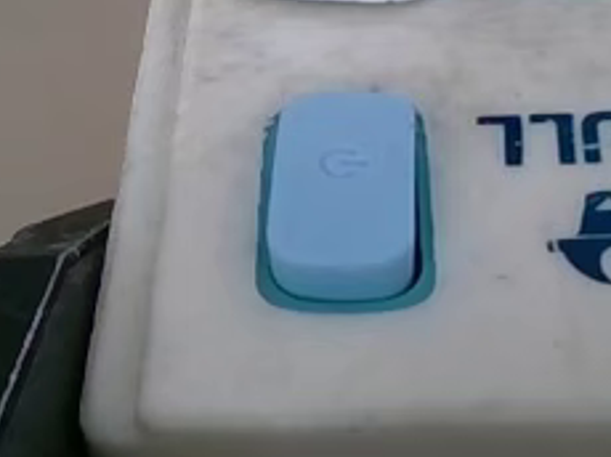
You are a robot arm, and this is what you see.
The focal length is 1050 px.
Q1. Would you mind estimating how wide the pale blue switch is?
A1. 0.012 metres

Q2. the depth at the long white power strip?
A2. 0.076 metres

